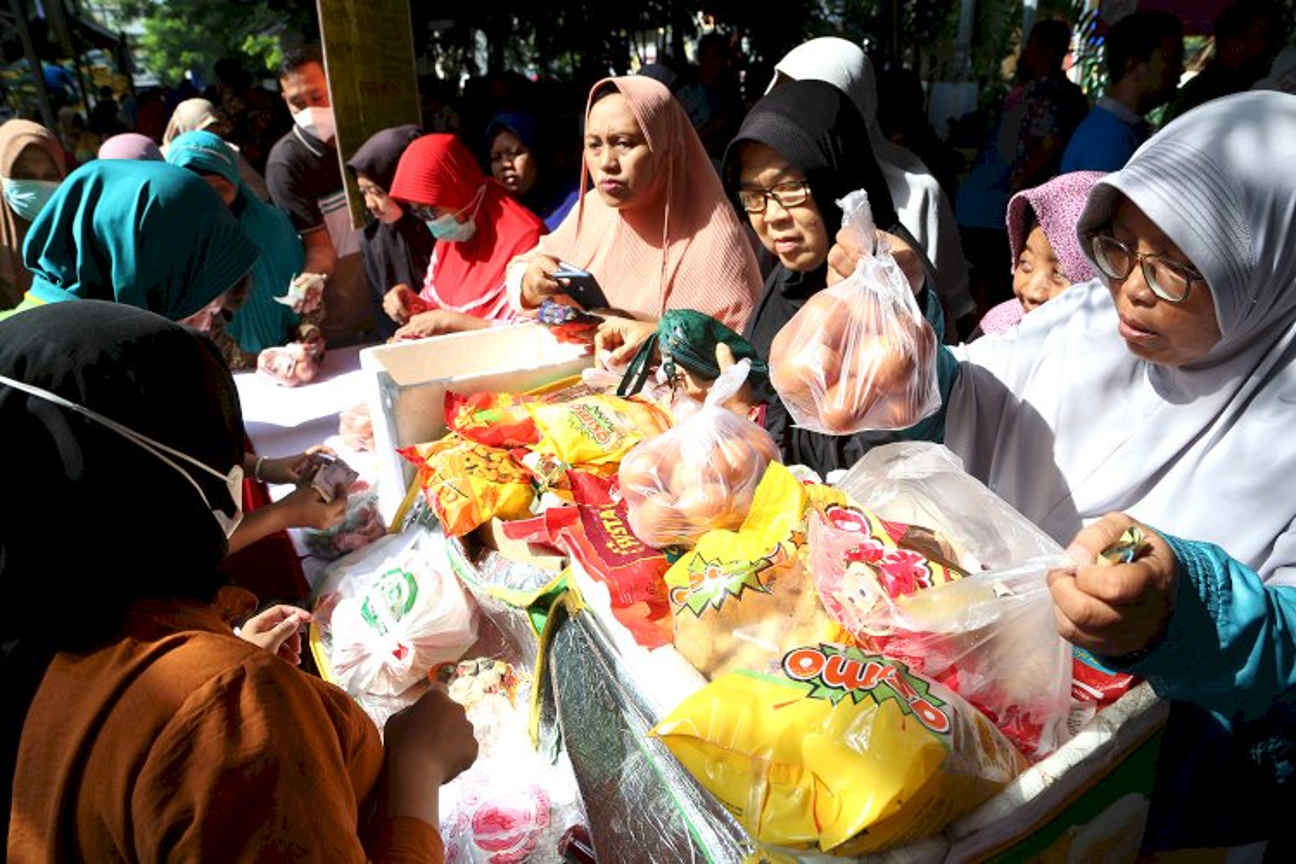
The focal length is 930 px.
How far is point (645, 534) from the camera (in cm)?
96.1
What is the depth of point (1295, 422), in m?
0.861
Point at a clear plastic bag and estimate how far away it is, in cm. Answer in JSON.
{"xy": [956, 612], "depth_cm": 71.9}
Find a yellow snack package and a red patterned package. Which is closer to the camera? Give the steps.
Yellow snack package: at (838, 752), depth: about 63.8 cm
Red patterned package: at (609, 559), depth: about 94.3 cm
Compare the depths: 63.8 < 94.3
Answer: yellow snack package
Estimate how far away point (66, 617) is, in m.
0.697
